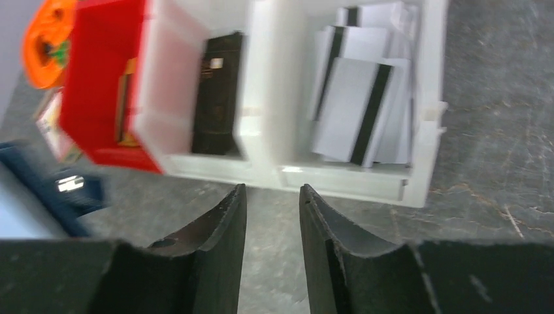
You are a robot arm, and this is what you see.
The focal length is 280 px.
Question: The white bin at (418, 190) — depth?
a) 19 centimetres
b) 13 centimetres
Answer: a

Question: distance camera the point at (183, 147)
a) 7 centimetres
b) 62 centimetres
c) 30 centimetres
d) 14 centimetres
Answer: c

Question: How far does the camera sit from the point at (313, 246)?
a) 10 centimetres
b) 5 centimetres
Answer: a

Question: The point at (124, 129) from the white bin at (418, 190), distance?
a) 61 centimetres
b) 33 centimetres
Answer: b

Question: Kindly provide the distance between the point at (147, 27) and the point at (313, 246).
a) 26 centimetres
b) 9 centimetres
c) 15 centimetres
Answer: a

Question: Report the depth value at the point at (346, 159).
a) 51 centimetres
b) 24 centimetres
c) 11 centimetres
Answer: b

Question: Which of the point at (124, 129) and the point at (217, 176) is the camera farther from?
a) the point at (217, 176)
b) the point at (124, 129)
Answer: b

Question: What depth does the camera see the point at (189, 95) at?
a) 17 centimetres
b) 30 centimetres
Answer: b

